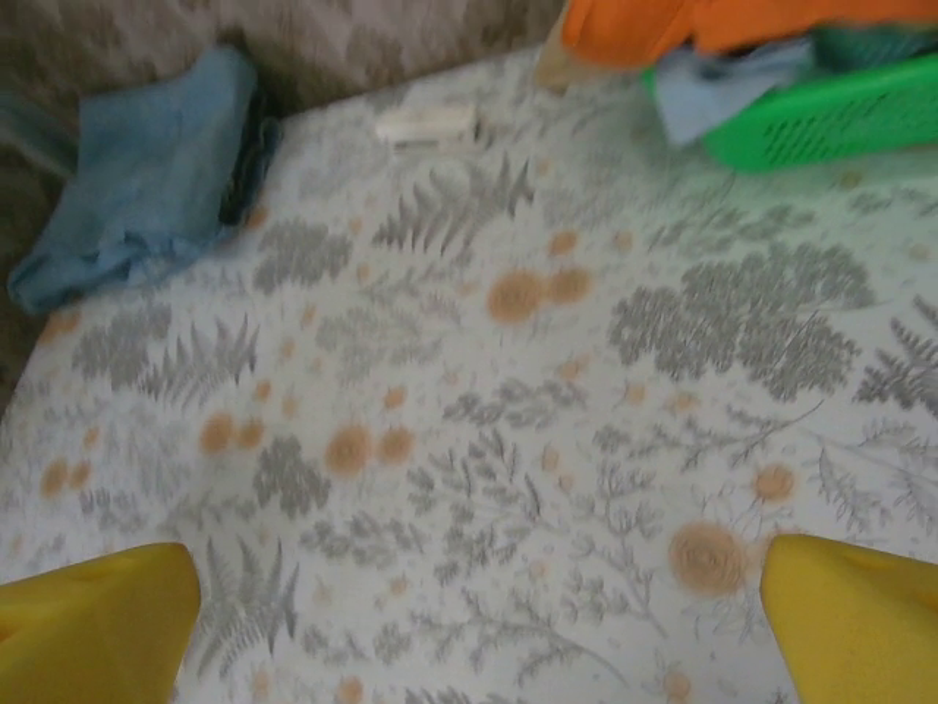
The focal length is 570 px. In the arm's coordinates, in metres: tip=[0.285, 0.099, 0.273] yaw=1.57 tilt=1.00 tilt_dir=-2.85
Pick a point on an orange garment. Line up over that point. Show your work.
Orange garment: pixel (610, 33)
Spot straight below the gripper: (677, 630)
Gap right in the image ≈ 0.034 m (measured parallel to the ground, though from here the point appears left of the landing spot)
Gap up in the image ≈ 0.277 m
Image right, in the arm's axes = (cos(yaw), sin(yaw)) = (cos(1.57), sin(1.57)) = (0.001, 1.000)
Image up, in the arm's axes = (-sin(yaw), cos(yaw)) = (-1.000, 0.001)
Move = gap right × image right + gap up × image up = 0.034 × (0.001, 1.000) + 0.277 × (-1.000, 0.001) = (-0.277, 0.034) m
Target = tip + move = (0.285, 0.099) + (-0.277, 0.034) = (0.008, 0.133) m
Length of the move = √((-0.277)² + 0.034²) = 0.279 m
Lined up already (within 0.02 m)? 0.279 ≥ 0.02, so no
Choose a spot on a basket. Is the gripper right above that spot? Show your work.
Basket: pixel (831, 118)
Spot straight below the gripper: (677, 630)
Gap right in the image ≈ 0.138 m
Gap up in the image ≈ 0.253 m
Image right, in the arm's axes = (cos(yaw), sin(yaw)) = (cos(1.57), sin(1.57)) = (0.001, 1.000)
Image up, in the arm's axes = (-sin(yaw), cos(yaw)) = (-1.000, 0.001)
Move = gap right × image right + gap up × image up = 0.138 × (0.001, 1.000) + 0.253 × (-1.000, 0.001) = (-0.253, 0.138) m
Target = tip + move = (0.285, 0.099) + (-0.253, 0.138) = (0.032, 0.237) m
Length of the move = √((-0.253)² + 0.138²) = 0.288 m
Lined up (within 0.02 m)? 0.288 ≥ 0.02, so no
